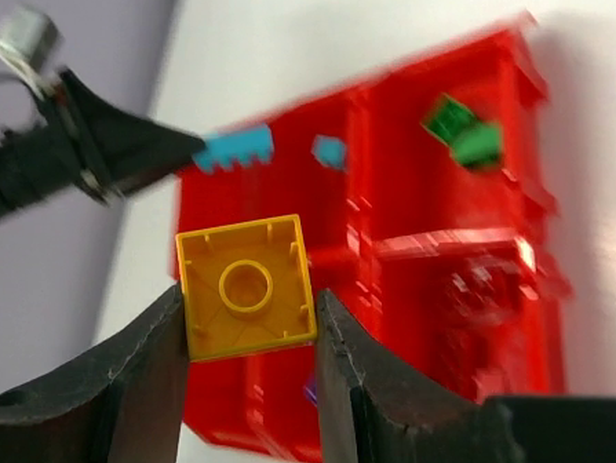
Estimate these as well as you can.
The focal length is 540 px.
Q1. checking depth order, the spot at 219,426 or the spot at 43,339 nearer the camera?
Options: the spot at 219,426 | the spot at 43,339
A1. the spot at 219,426

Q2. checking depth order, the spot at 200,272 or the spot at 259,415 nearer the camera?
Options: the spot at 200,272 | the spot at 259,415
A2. the spot at 200,272

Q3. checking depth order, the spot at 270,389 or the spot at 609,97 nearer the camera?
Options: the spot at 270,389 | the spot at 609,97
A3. the spot at 609,97

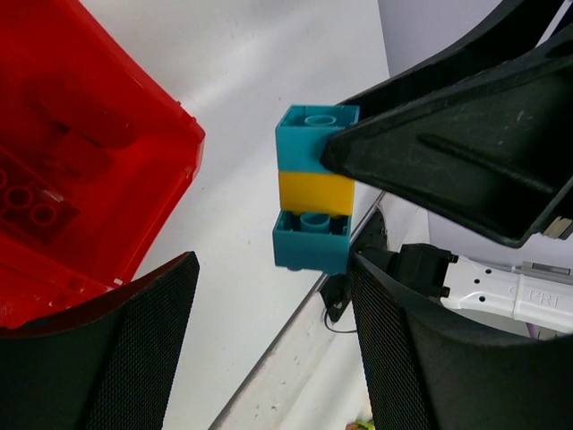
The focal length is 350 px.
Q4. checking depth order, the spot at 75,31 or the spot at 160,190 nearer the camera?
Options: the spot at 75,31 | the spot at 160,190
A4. the spot at 75,31

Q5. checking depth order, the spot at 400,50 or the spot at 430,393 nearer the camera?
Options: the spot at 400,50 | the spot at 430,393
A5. the spot at 430,393

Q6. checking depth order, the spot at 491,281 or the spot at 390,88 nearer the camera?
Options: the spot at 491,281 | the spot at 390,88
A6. the spot at 390,88

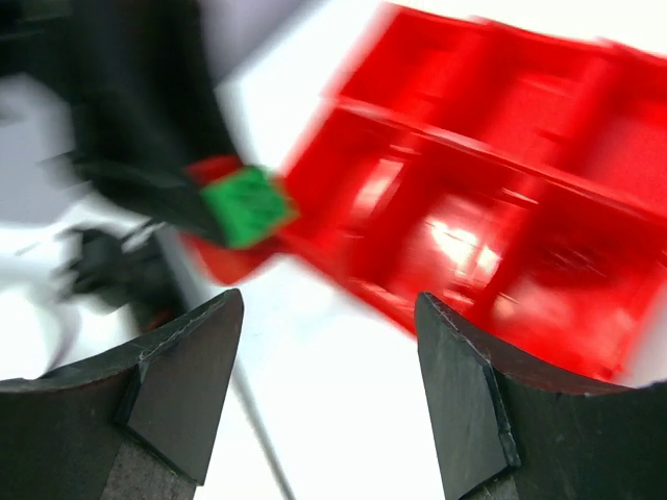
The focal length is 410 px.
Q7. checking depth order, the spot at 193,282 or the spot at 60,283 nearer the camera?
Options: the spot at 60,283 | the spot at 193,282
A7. the spot at 60,283

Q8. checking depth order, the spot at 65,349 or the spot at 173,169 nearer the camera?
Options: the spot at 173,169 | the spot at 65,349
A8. the spot at 173,169

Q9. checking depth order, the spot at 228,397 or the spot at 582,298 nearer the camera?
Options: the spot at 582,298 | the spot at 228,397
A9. the spot at 582,298

